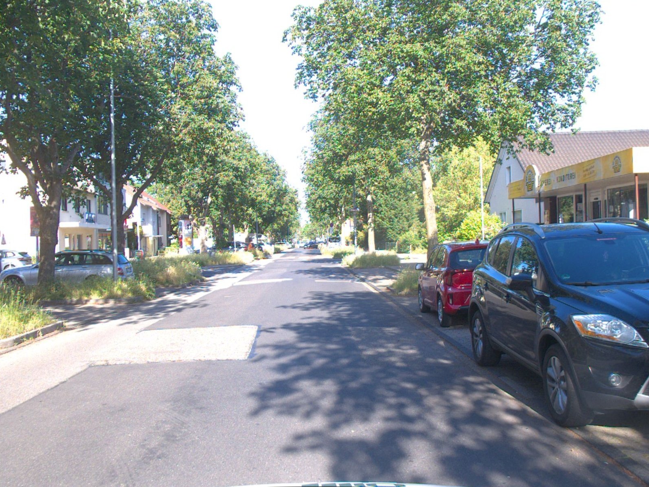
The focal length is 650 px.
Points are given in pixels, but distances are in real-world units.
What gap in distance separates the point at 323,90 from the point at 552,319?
42.6ft

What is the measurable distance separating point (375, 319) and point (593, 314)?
7.95 meters

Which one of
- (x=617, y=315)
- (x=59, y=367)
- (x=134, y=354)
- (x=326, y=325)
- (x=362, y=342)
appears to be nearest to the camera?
(x=617, y=315)

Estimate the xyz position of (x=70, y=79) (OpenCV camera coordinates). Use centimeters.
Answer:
(-749, -462, 1924)

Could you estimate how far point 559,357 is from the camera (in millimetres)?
5645

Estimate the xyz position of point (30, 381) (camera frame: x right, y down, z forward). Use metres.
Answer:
(-3.46, 1.54, 7.68)

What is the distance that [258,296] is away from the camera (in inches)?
731

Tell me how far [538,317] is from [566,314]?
0.75 metres

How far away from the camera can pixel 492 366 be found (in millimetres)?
8165

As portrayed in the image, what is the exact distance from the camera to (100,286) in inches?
744

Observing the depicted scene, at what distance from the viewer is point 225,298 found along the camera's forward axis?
18.4 metres

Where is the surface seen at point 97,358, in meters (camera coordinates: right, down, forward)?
(-3.17, 1.52, 9.10)

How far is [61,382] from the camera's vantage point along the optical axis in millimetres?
7523

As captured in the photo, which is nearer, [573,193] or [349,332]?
[349,332]

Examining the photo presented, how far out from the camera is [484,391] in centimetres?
677

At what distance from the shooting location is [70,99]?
18.1 m

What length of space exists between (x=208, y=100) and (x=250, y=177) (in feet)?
104

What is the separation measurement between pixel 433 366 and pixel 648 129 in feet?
121

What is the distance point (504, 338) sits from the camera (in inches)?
290

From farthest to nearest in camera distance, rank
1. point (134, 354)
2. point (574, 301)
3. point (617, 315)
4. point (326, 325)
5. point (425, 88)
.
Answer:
point (425, 88), point (326, 325), point (134, 354), point (574, 301), point (617, 315)

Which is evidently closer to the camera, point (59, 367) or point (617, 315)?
point (617, 315)

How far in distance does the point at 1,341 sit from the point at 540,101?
14848mm
